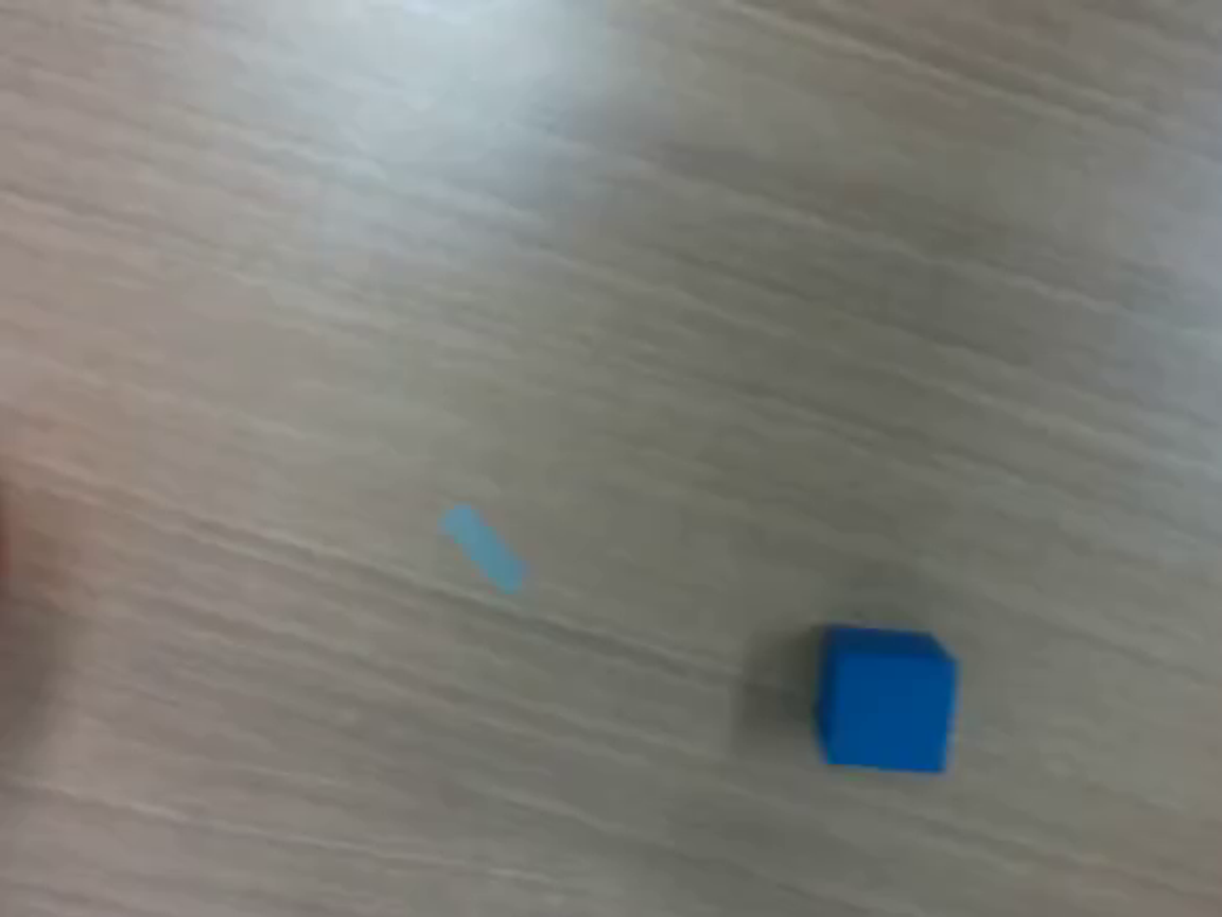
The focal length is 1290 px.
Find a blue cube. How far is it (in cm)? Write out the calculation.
Position in the image: (889, 680)
Edge pixels: (820, 693), (955, 706)
Size in pixels = sqrt((955 - 820)^2 + (706 - 693)^2) = 136 px
Actual size: about 2.9 cm
Depth = focal length * actual size / size in pixels = 1290 * 2.9 / 136 = 27.5 cm
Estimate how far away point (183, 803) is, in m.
0.307
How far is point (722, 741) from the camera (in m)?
0.306
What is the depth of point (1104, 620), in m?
0.302
